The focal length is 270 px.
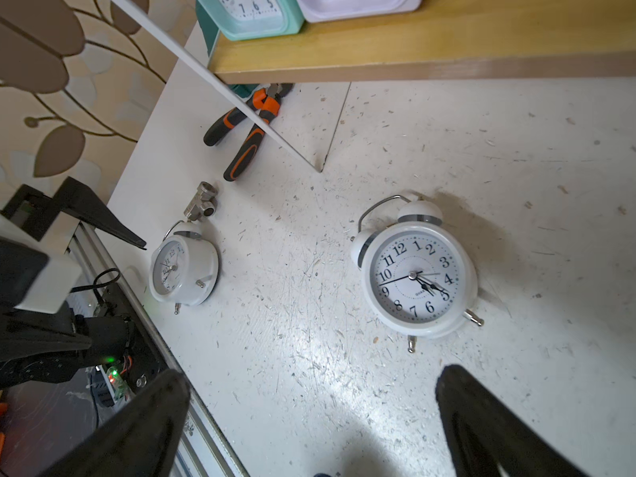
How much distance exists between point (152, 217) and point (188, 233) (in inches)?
4.60

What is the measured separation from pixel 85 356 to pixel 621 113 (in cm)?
59.8

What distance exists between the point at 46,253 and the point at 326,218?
229 mm

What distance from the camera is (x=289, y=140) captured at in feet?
1.092

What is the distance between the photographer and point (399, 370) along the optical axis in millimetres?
237

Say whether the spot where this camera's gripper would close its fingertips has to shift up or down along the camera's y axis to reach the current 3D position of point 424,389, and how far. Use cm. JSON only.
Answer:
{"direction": "down", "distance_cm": 6.8}

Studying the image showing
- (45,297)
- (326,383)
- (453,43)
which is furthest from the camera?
(326,383)

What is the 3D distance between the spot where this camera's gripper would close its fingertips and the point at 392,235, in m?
0.147

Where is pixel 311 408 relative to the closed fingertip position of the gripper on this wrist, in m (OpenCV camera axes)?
(-0.004, 0.106, 0.169)

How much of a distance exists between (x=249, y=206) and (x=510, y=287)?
280mm

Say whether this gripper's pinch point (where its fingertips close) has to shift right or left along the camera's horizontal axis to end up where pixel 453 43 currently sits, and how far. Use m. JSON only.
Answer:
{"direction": "right", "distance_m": 0.053}

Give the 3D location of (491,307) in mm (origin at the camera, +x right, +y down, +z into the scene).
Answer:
(136, 50, 217)

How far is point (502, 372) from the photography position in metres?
0.208

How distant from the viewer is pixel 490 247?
0.224 meters

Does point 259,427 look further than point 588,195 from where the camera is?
Yes

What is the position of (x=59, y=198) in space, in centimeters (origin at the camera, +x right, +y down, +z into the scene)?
(-22.4, -3.2, 22.2)

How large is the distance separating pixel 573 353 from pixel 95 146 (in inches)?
29.26

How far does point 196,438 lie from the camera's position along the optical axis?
318 mm

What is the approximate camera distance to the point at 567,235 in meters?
0.205

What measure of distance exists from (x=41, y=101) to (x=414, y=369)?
0.671m

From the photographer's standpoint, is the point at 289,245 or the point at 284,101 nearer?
the point at 289,245

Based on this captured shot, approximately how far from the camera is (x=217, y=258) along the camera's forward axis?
0.348m

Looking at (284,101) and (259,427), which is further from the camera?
(284,101)

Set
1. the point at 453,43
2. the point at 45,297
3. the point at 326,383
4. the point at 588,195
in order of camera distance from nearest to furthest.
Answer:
the point at 453,43
the point at 45,297
the point at 588,195
the point at 326,383

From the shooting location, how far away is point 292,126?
13.18 inches

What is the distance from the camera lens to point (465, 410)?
0.084 m

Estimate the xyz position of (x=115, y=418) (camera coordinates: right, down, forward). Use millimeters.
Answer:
(-55, 45, 70)
